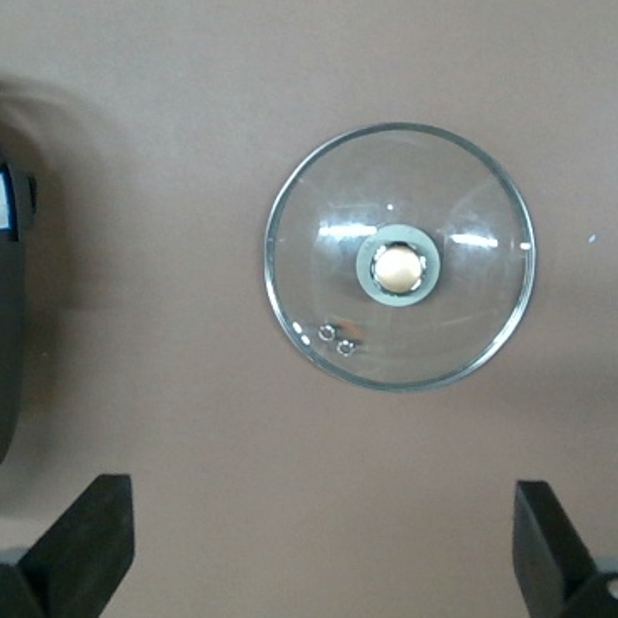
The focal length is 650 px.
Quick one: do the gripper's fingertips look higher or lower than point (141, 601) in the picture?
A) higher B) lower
A) higher
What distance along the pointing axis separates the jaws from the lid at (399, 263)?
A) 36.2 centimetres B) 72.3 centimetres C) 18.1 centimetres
A) 36.2 centimetres
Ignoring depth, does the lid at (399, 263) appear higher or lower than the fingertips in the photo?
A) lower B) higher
B) higher
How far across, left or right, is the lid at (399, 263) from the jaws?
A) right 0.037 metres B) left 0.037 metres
A) right 0.037 metres
